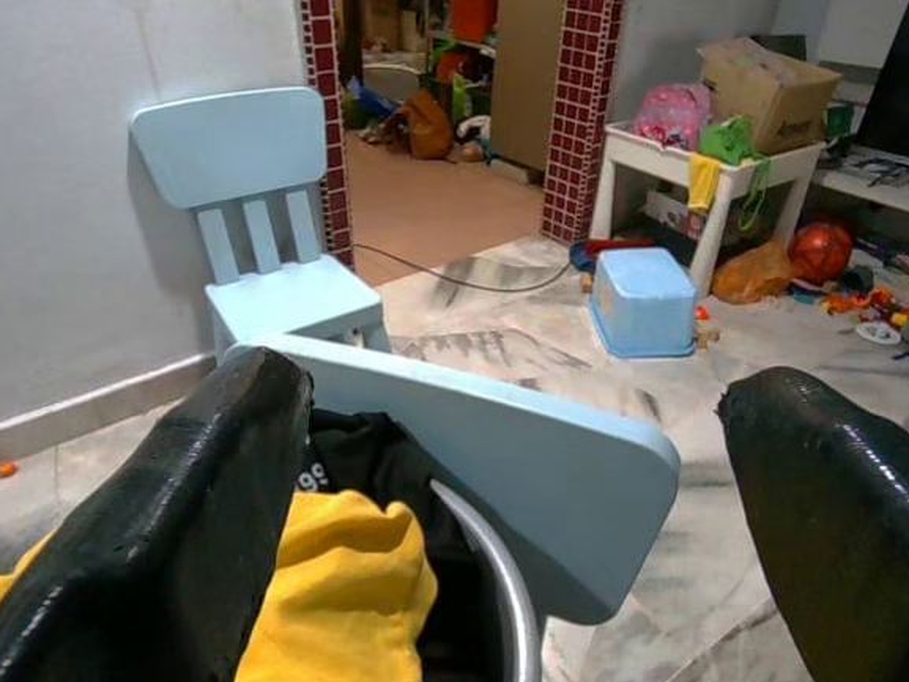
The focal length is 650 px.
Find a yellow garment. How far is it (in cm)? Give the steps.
Position in the image: (706, 169)
Opposite edges: (704, 156), (704, 210)
Size in the image = 210 − 156 = 54 px
Real size ≈ 13.7 cm
Distance from the camera = focal length × real size / size in the image = 650 × 13.7 / 54 = 164.9 cm
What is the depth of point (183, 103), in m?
1.165
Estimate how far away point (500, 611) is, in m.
0.395
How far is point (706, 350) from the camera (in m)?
1.630
